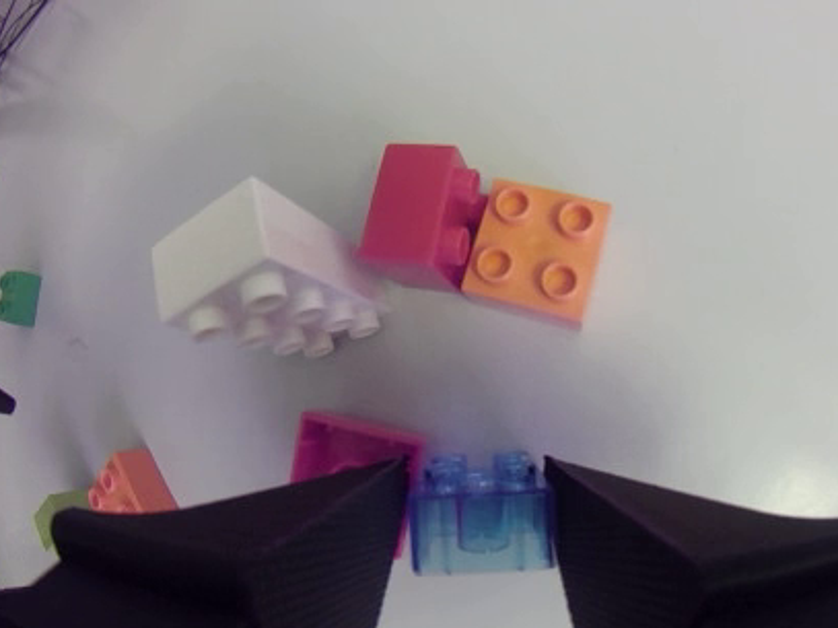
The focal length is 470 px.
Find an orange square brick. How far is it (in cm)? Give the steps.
Pixel: (534, 258)
Edges: (477, 233), (597, 265)
Apparent size = √((597 − 477)² + (265 − 233)²) = 124 px
Actual size ≈ 3.0 cm
Depth = focal length × actual size ÷ apparent size = 470 × 3.0 ÷ 124 = 11.4 cm
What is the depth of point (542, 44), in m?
0.136
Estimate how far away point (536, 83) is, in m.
0.135
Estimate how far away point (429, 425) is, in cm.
13.2
